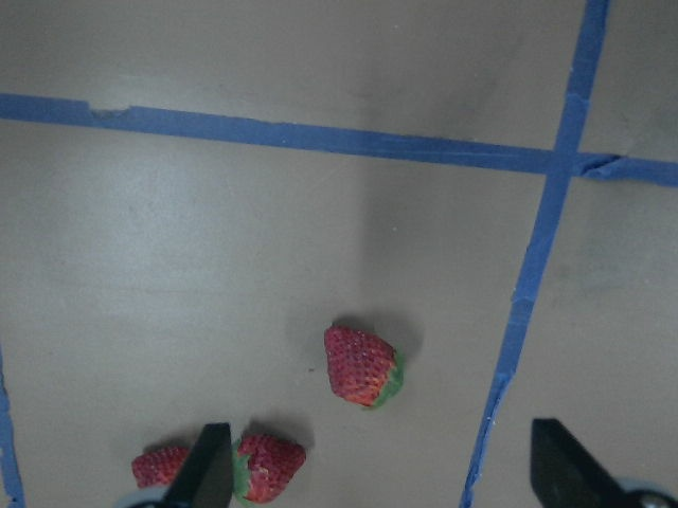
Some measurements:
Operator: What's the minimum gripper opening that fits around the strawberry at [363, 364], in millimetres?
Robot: That'd be about 33 millimetres.
